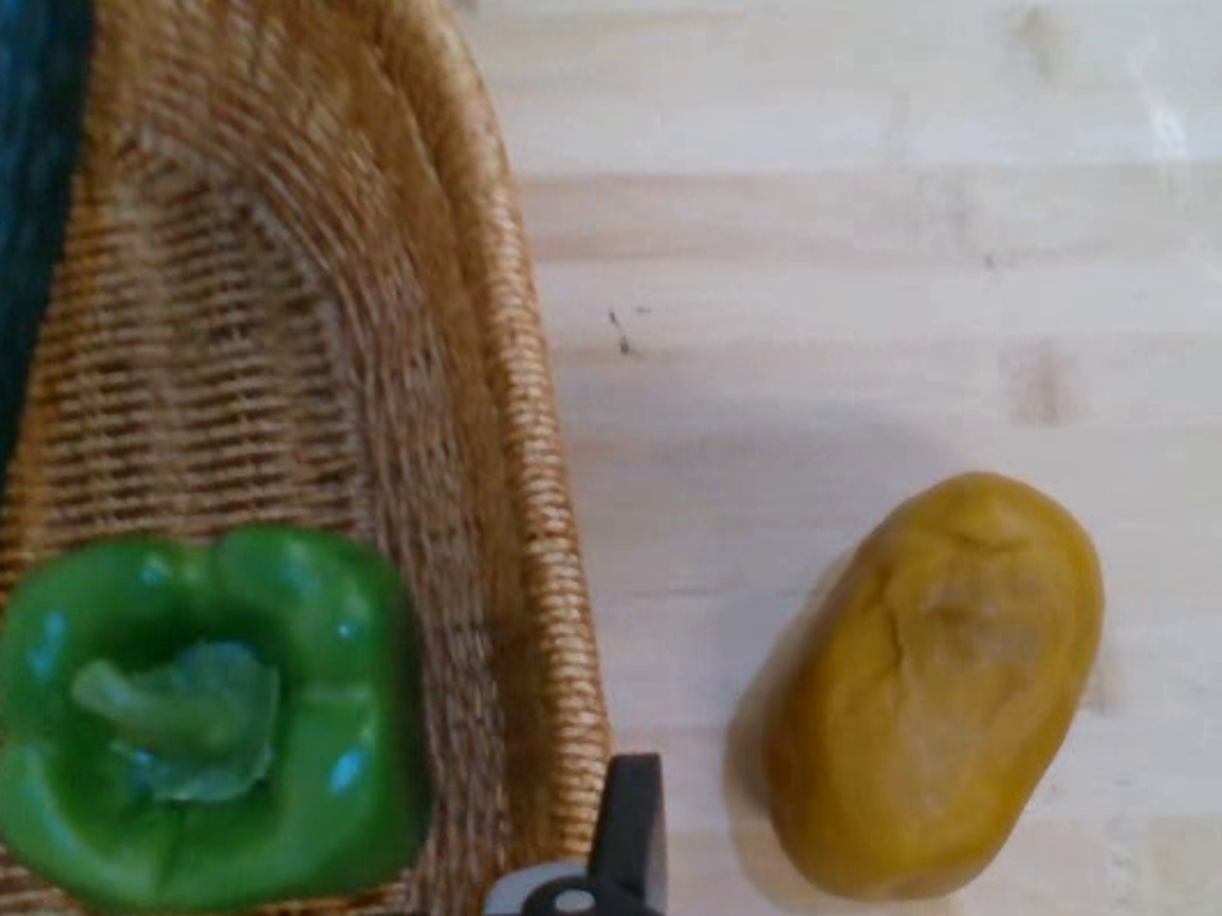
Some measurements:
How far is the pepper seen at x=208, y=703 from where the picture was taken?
23.8 cm.
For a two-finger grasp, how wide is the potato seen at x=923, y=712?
5.4 cm.
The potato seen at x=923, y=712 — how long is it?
9.1 cm.
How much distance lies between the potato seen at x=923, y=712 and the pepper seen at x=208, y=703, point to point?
12.9 cm.
